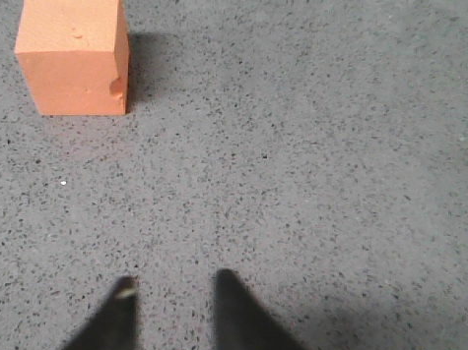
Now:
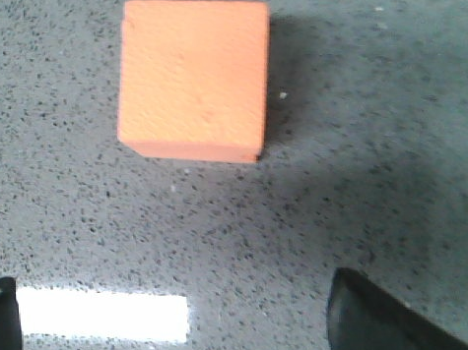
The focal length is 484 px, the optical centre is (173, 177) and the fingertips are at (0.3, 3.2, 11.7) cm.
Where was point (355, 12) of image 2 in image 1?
[191, 30]
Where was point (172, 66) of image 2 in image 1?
[56, 14]
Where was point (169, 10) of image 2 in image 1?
out of view
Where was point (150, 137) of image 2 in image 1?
[37, 49]
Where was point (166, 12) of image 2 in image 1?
out of view
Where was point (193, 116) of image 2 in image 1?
[68, 37]
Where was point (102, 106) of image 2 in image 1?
[10, 86]
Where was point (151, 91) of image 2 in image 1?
[40, 26]
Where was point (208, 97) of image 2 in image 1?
[79, 27]
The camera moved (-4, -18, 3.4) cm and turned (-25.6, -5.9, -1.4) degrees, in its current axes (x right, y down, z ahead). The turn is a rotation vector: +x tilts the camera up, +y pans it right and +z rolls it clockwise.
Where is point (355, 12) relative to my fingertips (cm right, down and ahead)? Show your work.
Match in image 1: (191, 30)
Lens distortion: small
Corrected for the turn = (191, 30) rotated by (25.6, 5.9, 1.4) degrees = (263, -269)
Shift in y = -269 - 12 = -281 px
Pixels from centre = -269 - 177 = -446 px
Depth = (focal length × move down - pixels from centre × move ahead) / shift = (484 × (-18) - (-446) × 3.4) / (-281) = (-8712 - (-1516.4)) / (-281) = -7195.6 / (-281) = 25.6 cm
Right of the camera = (x - centre x) × depth / focal length = (355 - 173) × 25.6 / 484 = 9.6 cm
Down from the camera = (y - centre y) × depth / focal length = (12 - 177) × 25.6 / 484 = -8.7 cm
From the fingertips = (right, down, depth) - fingertips = (9.6, -8.7, 25.6) - (0.3, 3.2, 11.7) = (9.3, -11.9, 13.9) cm
Between the fingers? no
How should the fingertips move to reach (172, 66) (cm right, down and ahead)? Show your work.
Match in image 1: (56, 14)
Lens distortion: small
Corrected for the turn = (56, 14) rotated by (25.6, 5.9, 1.4) degrees = (88, -289)
Shift in y = -289 - 66 = -355 px
Pixels from centre = -289 - 177 = -466 px
Depth = (focal length × move down - pixels from centre × move ahead) / shift = (484 × (-18) - (-466) × 3.4) / (-355) = (-8712 - (-1584.4)) / (-355) = -7127.6 / (-355) = 20.1 cm
Right of the camera = (x - centre x) × depth / focal length = (172 - 173) × 20.1 / 484 = 0.0 cm
Down from the camera = (y - centre y) × depth / focal length = (66 - 177) × 20.1 / 484 = -4.6 cm
From the fingertips = (right, down, depth) - fingertips = (0.0, -4.6, 20.1) - (0.3, 3.2, 11.7) = (-0.3, -7.8, 8.4) cm
Between the fingers? no
